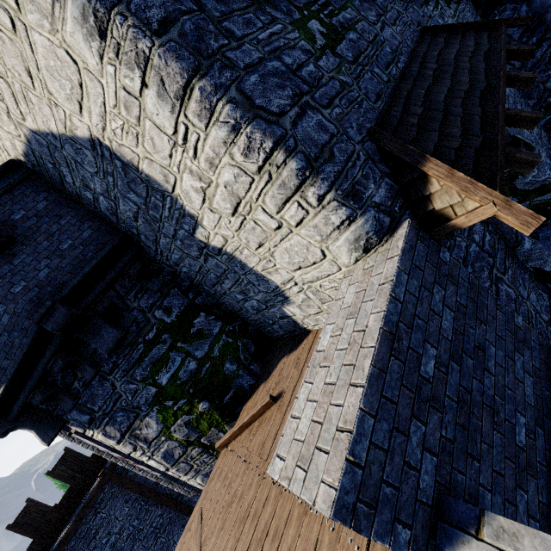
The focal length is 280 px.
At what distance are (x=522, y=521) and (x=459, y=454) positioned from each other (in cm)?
97

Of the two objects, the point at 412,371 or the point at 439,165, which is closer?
the point at 412,371

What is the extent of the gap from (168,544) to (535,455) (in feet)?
54.1

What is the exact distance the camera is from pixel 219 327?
6.95 meters

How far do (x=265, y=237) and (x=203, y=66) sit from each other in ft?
6.84

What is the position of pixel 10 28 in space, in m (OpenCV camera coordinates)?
(-2.93, -2.73, 3.04)

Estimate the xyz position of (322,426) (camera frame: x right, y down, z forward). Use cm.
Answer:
(41, 132, 241)

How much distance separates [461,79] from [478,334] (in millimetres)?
4086

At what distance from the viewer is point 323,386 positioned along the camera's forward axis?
274 cm

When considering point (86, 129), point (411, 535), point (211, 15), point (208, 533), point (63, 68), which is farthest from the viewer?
point (208, 533)

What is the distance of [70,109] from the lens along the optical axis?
3686mm

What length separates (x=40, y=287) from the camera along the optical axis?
518 cm

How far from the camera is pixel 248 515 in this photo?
13.4 feet

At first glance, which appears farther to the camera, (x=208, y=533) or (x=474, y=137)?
(x=208, y=533)

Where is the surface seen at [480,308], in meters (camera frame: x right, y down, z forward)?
(2.53, 0.41, 3.39)

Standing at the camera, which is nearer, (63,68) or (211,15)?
(211,15)

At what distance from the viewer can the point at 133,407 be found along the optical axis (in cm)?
643

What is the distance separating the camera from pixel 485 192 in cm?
288

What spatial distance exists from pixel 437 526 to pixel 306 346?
3.64 metres

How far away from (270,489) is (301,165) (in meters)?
4.46

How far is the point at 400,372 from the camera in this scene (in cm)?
249

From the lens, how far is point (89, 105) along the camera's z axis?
3459 mm

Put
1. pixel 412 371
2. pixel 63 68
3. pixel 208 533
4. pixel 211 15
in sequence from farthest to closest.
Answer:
1. pixel 208 533
2. pixel 63 68
3. pixel 211 15
4. pixel 412 371
